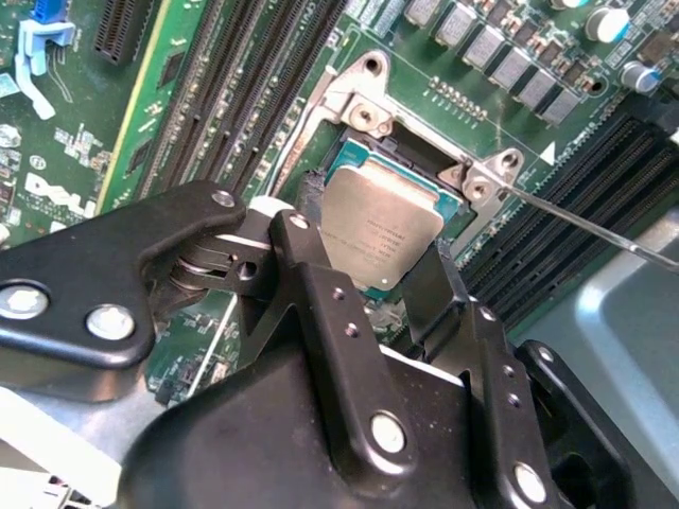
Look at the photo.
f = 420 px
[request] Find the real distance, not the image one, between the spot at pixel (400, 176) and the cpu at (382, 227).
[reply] 1.8 centimetres.
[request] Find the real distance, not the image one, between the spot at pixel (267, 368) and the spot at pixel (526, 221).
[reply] 11.9 centimetres.
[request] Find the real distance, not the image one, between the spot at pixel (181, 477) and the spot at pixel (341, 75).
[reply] 11.3 centimetres.
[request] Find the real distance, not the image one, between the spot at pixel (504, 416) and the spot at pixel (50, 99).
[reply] 15.7 centimetres.
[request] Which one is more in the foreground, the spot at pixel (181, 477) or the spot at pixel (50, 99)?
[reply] The spot at pixel (181, 477).
